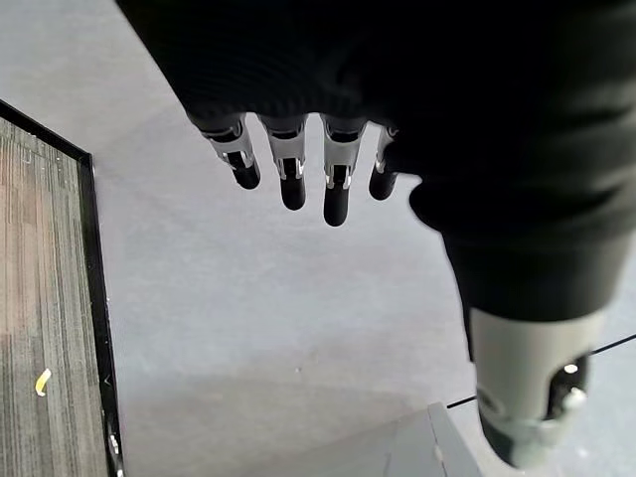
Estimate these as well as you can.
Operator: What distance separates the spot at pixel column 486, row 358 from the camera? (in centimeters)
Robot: 7.7 centimetres.
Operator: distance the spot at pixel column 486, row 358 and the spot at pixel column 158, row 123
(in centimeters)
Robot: 106.4 centimetres.
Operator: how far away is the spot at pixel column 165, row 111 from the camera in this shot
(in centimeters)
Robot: 91.6 centimetres.
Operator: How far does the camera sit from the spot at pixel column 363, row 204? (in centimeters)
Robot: 68.3 centimetres.
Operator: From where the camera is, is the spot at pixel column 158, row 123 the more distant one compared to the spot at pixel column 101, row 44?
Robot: Yes.
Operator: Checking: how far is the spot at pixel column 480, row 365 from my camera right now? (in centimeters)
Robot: 8.0 centimetres.
